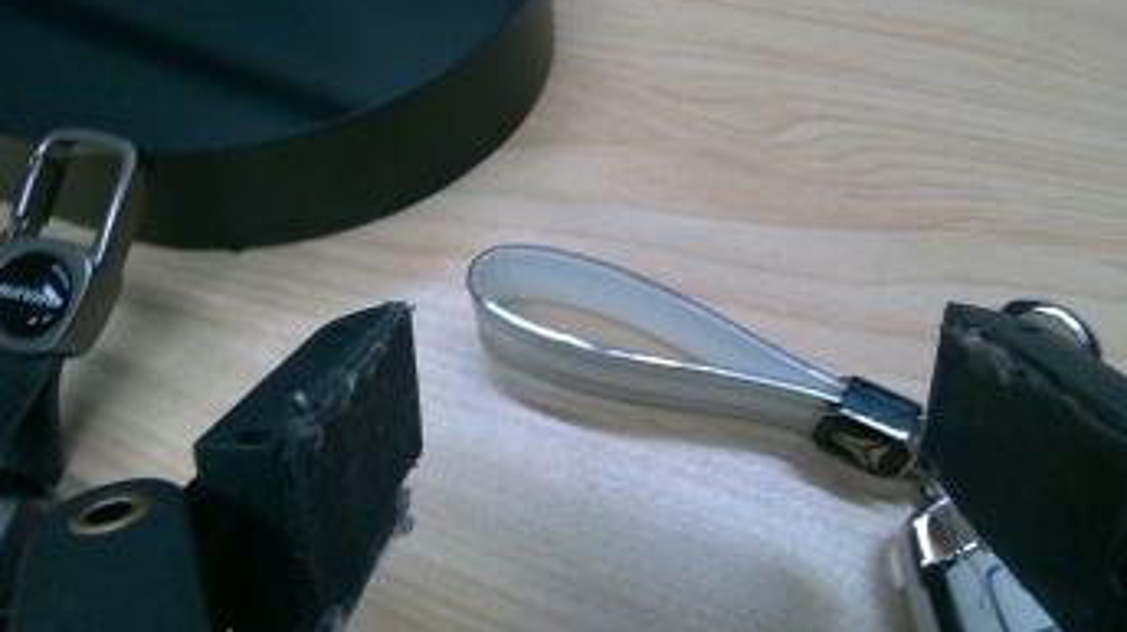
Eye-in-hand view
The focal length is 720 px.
Query: How far does the grey metal carabiner clip extend at its longest, in inches? Answer in JSON.
Result: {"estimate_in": 1.6}
Query: Tell me how wide the grey metal carabiner clip is. Use inches. Answer in JSON.
Result: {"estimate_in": 0.9}
Query: depth from camera for the grey metal carabiner clip
Use inches. Answer in JSON.
Result: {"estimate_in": 4.9}
